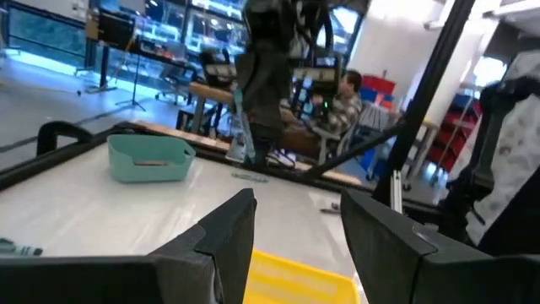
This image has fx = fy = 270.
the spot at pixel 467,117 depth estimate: 142.2 in.
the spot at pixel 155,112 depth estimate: 140.5 in.
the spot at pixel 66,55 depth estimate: 152.3 in.
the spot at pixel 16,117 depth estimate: 93.0 in.
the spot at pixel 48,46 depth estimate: 150.2 in.
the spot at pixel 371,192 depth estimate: 31.2 in.
